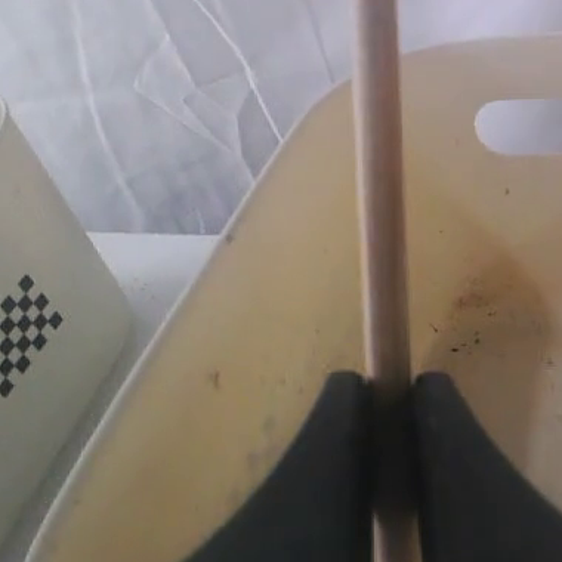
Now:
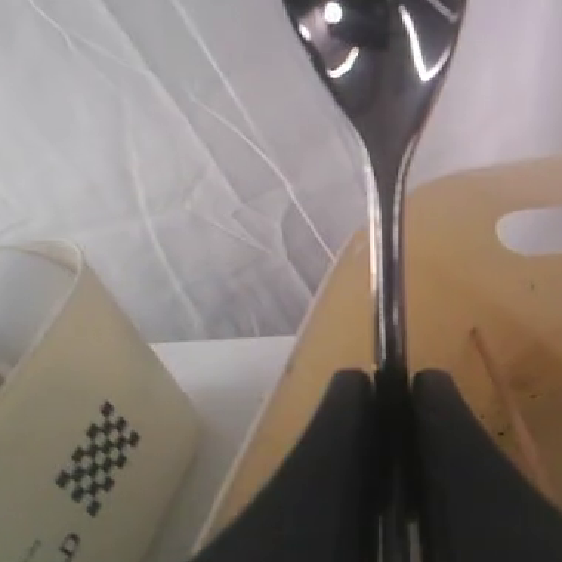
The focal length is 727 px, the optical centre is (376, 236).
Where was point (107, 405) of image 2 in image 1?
[26, 280]
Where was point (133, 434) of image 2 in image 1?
[56, 314]
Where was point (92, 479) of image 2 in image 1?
[5, 357]
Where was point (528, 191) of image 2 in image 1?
[517, 78]
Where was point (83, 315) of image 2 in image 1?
[3, 176]
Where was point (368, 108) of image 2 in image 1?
moved
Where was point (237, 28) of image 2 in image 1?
out of view
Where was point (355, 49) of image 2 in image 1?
out of view
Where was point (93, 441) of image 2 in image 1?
[9, 316]
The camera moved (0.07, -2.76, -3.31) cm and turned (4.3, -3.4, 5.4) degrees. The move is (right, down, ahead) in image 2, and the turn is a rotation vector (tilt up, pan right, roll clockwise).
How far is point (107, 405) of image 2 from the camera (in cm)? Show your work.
Same point in image 1: (26, 280)
Lens distortion: small
With the camera's turn undone = (26, 280) rotated by (-4.3, 3.4, -5.4) degrees = (83, 363)
Disparity in y = 363 − 405 = -42 px
Pixels from centre = 363 − 236 = 127 px
Depth = (focal length × move down − pixels from centre × move ahead) ÷ disparity = (727 × (-2.76) − 127 × (-3.31)) ÷ (-42) = (-2006.52 − (-420.37)) ÷ (-42) = -1586.15 ÷ (-42) = 37.8 cm
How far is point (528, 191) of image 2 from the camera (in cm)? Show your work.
Same point in image 1: (517, 78)
Lens distortion: small
With the camera's turn undone = (517, 78) rotated by (-4.3, 3.4, -5.4) degrees = (547, 118)
Disparity in y = 118 − 191 = -73 px
Pixels from centre = 118 − 236 = -118 px
Depth = (focal length × move down − pixels from centre × move ahead) ÷ disparity = (727 × (-2.76) − (-118) × (-3.31)) ÷ (-73) = (-2006.52 − 390.58) ÷ (-73) = -2397.1 ÷ (-73) = 32.8 cm
